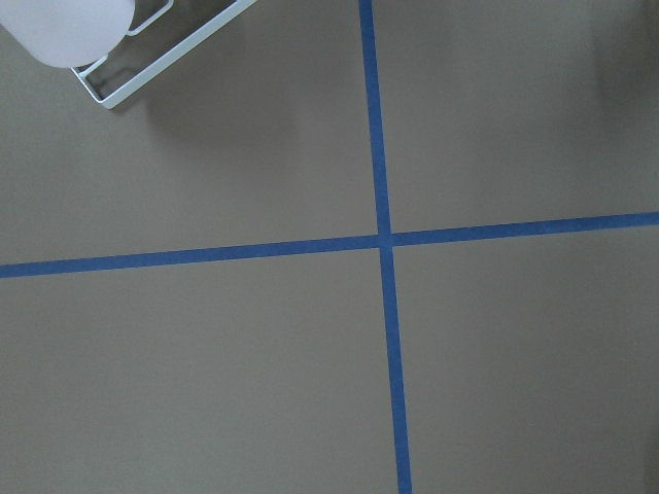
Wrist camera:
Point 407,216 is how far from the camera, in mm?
~358 millimeters
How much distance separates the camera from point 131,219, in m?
~0.363 meters
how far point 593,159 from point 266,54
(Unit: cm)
~25.9 centimeters
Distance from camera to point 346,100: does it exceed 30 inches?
nope
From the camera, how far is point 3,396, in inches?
~14.2 inches
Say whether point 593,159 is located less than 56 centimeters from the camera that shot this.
yep
